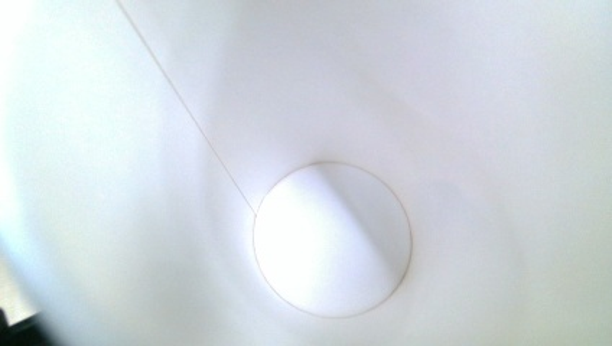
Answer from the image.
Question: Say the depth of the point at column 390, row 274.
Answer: About 9.0 centimetres

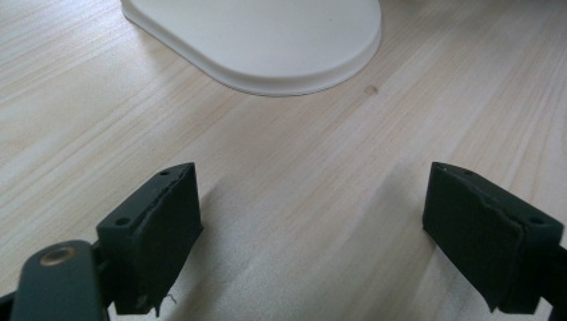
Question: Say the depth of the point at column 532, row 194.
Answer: About 11.2 centimetres

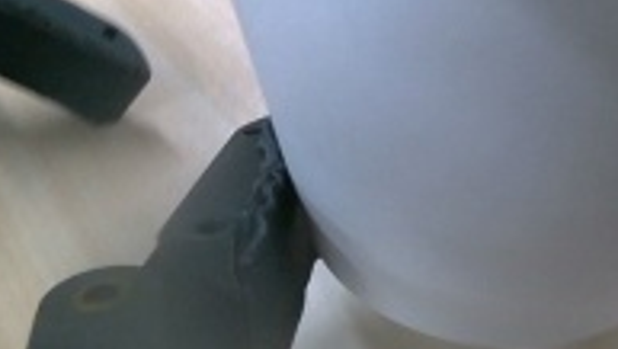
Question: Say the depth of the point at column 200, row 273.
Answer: About 7.0 centimetres

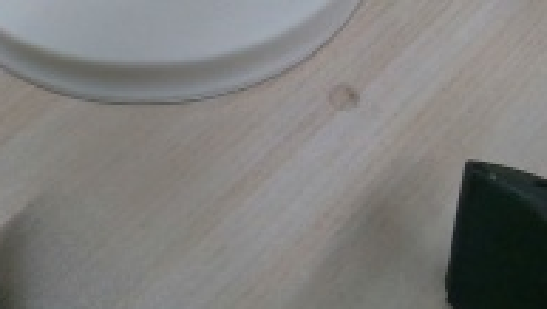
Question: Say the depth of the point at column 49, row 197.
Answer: About 11.0 centimetres

